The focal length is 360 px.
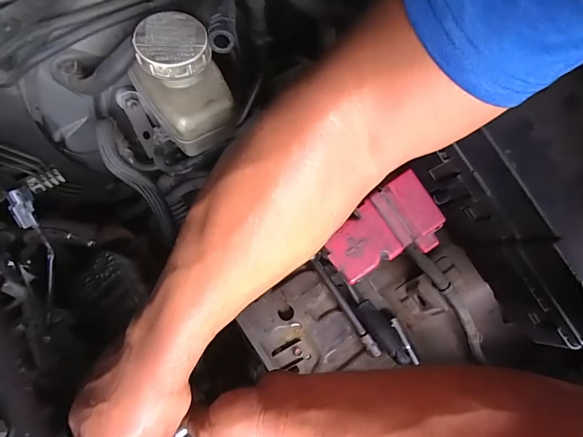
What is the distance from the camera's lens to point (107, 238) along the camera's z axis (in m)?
0.531

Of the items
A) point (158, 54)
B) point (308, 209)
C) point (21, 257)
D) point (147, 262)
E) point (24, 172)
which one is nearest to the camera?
point (308, 209)

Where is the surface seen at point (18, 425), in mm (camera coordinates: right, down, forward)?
(-198, 150, 261)

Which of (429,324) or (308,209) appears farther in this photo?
(429,324)

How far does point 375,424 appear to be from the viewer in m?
0.260

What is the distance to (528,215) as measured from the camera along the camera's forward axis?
29.6 centimetres

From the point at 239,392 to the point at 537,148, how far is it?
1.053 ft

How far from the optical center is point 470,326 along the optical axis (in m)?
0.416

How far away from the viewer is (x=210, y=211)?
0.239m

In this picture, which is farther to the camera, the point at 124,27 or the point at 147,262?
the point at 147,262

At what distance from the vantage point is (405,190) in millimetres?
296

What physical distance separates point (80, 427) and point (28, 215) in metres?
0.195

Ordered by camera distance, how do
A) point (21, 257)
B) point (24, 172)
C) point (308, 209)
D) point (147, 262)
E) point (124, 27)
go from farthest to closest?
point (147, 262) > point (24, 172) > point (21, 257) > point (124, 27) > point (308, 209)

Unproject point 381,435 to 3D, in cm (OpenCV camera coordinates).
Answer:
(6.4, 15.3, 25.5)

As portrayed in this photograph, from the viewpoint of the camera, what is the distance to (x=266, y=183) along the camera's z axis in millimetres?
218

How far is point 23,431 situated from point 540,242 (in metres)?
0.420

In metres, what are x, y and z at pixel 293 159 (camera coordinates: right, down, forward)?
(0.001, -0.035, 0.211)

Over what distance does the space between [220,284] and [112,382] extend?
4.60 inches

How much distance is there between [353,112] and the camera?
200 mm

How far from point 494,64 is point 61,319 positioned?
0.468 metres

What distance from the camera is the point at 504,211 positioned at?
0.311 metres

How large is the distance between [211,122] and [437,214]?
7.91 inches

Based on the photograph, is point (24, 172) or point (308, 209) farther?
point (24, 172)
